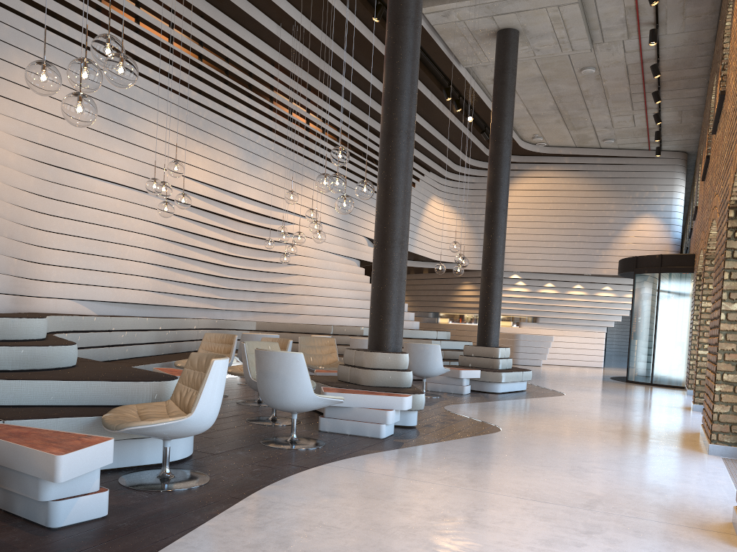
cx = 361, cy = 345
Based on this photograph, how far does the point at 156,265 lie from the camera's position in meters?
8.56

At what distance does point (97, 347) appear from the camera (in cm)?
723

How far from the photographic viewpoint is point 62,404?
3982 millimetres

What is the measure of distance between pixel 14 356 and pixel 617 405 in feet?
26.2

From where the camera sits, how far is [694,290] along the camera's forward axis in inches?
467

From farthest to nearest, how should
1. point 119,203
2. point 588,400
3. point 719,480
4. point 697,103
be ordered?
point 697,103 → point 588,400 → point 119,203 → point 719,480

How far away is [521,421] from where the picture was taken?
23.2 ft

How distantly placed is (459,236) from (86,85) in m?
16.1

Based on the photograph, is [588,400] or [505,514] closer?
[505,514]

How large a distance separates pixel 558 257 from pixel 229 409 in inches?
536

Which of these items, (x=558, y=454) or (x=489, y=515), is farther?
(x=558, y=454)

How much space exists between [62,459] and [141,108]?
6.44m

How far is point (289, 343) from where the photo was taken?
24.0 feet

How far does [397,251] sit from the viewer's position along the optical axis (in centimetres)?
670

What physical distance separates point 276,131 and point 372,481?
8.22 meters

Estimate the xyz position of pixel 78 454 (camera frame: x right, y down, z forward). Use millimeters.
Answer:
(-1278, 497, 2865)

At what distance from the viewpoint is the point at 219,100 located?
934 centimetres

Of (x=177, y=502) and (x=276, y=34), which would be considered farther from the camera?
(x=276, y=34)

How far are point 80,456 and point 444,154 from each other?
15.6 metres

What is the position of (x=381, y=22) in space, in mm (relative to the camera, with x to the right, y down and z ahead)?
(344, -5362, 10555)

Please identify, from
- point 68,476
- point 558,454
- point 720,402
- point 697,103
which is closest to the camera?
point 68,476

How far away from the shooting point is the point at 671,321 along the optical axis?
13.2 m

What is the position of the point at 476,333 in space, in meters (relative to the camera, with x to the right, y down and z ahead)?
(3.56, -0.33, 19.63)
